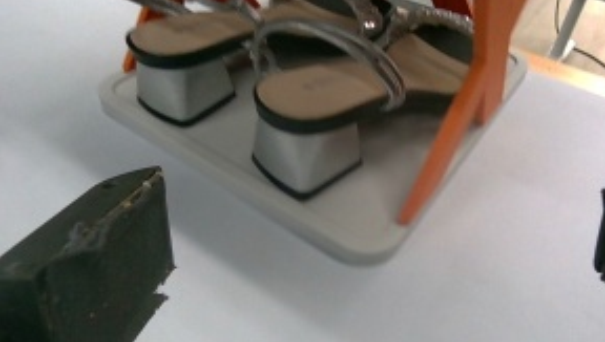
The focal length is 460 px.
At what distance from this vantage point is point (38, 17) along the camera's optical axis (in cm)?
42.7

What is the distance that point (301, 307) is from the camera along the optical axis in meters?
0.222

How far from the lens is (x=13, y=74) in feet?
1.191

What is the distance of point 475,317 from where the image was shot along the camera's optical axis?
0.708 ft

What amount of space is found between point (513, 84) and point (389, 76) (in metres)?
0.159

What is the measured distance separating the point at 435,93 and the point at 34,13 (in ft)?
1.220

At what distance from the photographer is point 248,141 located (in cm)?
29.5

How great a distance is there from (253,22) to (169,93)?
0.226 ft

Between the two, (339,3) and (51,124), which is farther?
(339,3)

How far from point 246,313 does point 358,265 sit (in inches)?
2.36

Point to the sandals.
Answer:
[305, 105]

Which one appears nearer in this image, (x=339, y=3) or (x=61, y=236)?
(x=61, y=236)

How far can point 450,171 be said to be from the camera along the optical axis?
0.276m

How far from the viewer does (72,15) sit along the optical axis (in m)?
0.432

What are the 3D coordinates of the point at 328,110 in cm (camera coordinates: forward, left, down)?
(23.3, -1.4, -3.1)

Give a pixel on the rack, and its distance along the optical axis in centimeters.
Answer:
[360, 229], 24.2 centimeters

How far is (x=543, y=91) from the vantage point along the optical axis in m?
0.351

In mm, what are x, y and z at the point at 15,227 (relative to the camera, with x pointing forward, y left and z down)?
(259, 153, 30)

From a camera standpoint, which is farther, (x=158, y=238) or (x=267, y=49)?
(x=267, y=49)
